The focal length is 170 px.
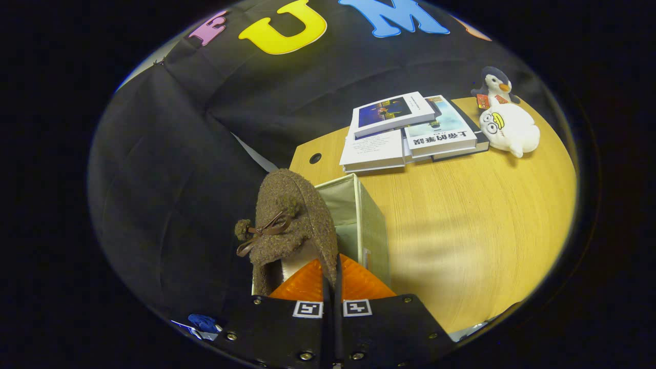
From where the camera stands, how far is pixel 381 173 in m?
0.417

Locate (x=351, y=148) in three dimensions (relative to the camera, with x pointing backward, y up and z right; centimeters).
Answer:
(-44.1, 12.1, 5.2)

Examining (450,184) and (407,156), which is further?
(407,156)

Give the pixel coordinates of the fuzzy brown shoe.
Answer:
(292,220)

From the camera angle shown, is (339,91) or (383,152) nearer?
(383,152)

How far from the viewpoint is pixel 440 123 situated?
316 mm

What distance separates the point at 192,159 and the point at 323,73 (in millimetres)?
662

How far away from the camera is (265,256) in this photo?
0.124 metres

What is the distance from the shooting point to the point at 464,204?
254mm

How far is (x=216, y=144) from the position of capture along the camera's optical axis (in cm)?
61.5

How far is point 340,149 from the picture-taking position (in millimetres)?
580

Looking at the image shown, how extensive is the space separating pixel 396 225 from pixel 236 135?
0.831m

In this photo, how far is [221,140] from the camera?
2.081ft

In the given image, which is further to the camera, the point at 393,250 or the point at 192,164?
the point at 192,164

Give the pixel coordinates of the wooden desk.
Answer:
(462,220)

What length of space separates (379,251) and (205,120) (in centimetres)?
88.6

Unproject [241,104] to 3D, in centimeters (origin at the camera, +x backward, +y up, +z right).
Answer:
(-55.0, 41.3, -40.1)

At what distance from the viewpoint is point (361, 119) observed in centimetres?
45.1

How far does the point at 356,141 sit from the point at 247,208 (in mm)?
659

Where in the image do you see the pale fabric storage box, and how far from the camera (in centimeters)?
[361, 215], 20.7 centimeters
